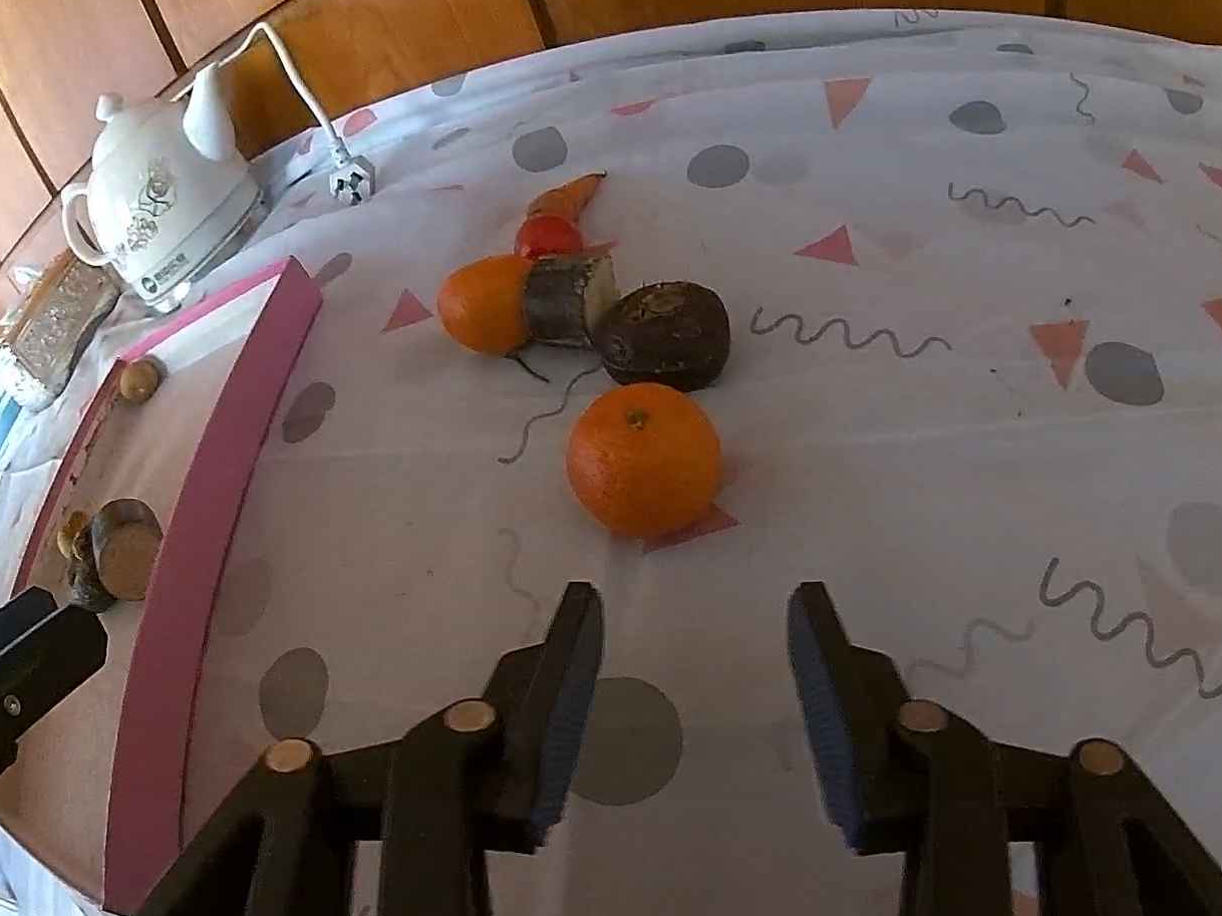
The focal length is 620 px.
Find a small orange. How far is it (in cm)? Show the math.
Pixel: (643, 450)
Opposite edges: (590, 405), (700, 515)
Size in pixels = √((700 − 590)² + (515 − 405)²) = 156 px
True size ≈ 3.9 cm
Distance from the camera = focal length × true size ÷ size in pixels = 620 × 3.9 ÷ 156 = 15.5 cm
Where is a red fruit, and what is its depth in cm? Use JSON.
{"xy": [543, 233], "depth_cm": 23.6}
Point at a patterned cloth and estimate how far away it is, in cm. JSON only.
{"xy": [1111, 387], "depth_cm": 16.5}
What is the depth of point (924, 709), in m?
0.078
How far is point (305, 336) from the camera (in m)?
0.256
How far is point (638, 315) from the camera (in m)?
0.191
